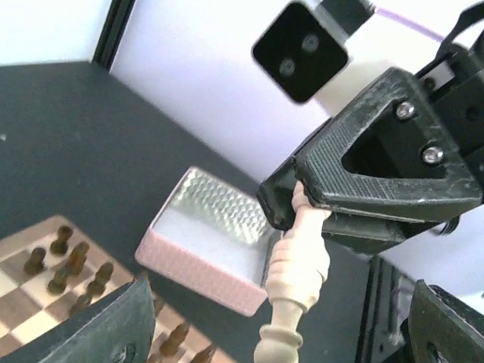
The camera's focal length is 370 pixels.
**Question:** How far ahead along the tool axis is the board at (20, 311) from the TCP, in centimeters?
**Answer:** about 15.4 cm

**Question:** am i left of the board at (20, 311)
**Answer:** no

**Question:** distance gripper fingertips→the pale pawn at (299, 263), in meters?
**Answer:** about 0.012 m

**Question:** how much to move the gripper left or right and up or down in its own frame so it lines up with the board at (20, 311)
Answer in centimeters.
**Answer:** left: 22.4 cm and down: 16.4 cm

